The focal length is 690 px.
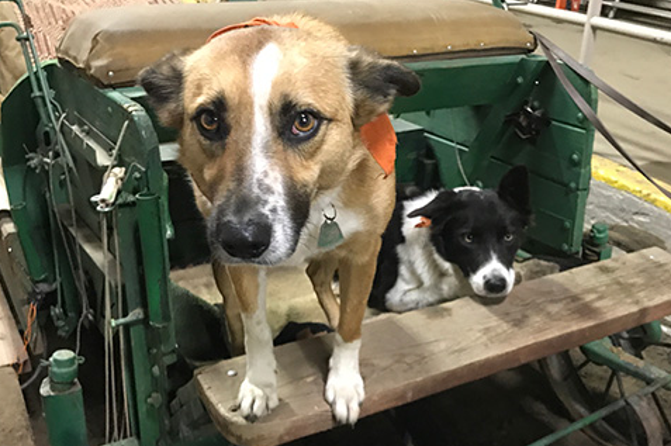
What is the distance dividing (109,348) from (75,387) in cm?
22

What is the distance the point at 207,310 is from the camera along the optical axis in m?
1.92

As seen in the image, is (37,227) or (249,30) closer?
(249,30)

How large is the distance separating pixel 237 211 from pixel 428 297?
1.16 meters

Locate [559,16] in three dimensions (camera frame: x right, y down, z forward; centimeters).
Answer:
(100, -92, 303)

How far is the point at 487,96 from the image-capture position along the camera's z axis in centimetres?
214

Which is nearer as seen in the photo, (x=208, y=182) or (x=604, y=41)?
(x=208, y=182)

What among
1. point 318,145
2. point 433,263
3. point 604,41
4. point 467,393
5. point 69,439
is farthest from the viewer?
point 604,41

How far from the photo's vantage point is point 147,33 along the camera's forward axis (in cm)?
159

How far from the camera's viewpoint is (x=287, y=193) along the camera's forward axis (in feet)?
3.81

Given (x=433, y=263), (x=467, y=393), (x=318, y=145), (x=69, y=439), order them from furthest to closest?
(x=467, y=393), (x=433, y=263), (x=69, y=439), (x=318, y=145)

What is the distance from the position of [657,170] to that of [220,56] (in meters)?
2.58

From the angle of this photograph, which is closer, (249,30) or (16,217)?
(249,30)

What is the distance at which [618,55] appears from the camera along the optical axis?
5253mm

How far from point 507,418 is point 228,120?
1.75 metres

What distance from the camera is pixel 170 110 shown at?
1.32m

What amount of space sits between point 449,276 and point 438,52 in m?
0.68

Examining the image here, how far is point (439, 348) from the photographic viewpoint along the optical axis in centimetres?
161

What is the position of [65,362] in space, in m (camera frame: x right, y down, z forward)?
(-0.54, 0.28, 1.44)

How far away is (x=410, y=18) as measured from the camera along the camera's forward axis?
1903 mm

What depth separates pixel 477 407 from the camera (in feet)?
8.32

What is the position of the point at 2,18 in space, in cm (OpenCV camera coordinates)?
(-156, -96, 335)

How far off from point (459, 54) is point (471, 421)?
129 centimetres
